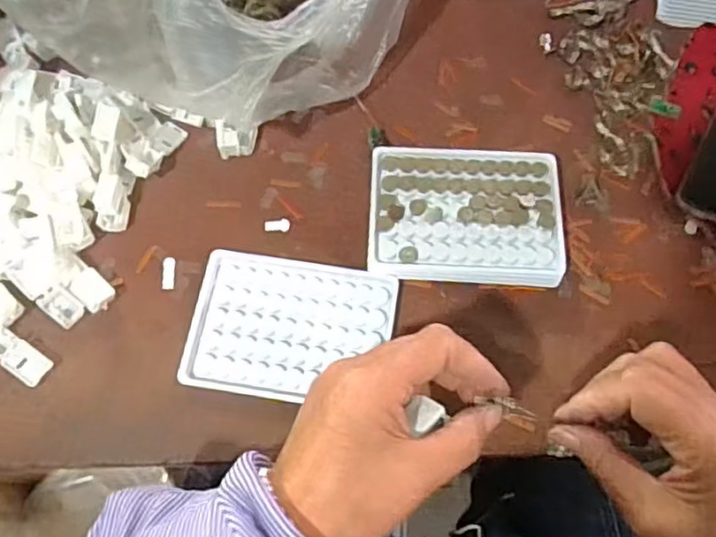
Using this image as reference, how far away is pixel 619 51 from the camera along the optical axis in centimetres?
51.5

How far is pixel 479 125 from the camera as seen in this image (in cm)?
51.0

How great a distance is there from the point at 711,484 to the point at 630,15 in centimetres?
39.1

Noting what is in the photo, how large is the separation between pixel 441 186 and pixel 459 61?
0.14 metres

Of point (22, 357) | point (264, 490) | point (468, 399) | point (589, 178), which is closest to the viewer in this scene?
point (264, 490)

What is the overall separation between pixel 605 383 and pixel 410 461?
0.346ft

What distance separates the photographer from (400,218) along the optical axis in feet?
1.48

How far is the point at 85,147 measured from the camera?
0.47m

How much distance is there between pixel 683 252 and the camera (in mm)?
462

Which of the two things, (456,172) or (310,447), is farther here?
(456,172)

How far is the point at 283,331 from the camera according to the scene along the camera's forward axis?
438 mm

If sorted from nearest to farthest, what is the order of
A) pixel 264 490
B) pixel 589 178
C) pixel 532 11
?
1. pixel 264 490
2. pixel 589 178
3. pixel 532 11

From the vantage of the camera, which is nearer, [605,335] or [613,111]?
[605,335]

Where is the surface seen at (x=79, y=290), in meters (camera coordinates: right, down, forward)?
(-0.187, 0.014, 0.440)

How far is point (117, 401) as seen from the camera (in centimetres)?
42.2

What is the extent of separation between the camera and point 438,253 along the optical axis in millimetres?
443

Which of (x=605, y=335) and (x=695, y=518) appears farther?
(x=605, y=335)

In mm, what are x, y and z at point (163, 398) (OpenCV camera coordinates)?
(-125, 84, 423)

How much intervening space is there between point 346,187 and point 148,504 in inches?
10.00

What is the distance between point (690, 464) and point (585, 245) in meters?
0.20

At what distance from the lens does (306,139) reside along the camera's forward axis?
50.4 centimetres

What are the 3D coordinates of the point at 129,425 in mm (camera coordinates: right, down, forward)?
(-144, 99, 416)

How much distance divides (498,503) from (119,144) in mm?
449
